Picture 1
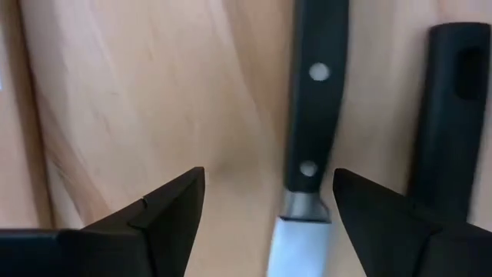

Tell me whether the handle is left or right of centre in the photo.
Right.

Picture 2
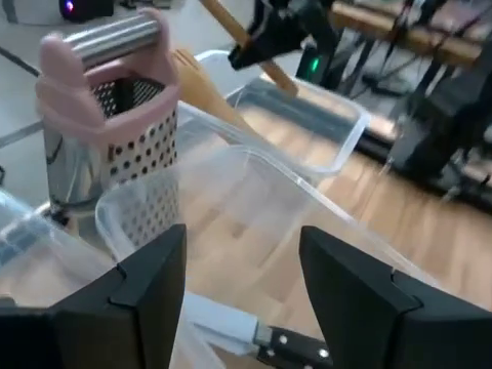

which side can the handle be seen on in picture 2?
Left.

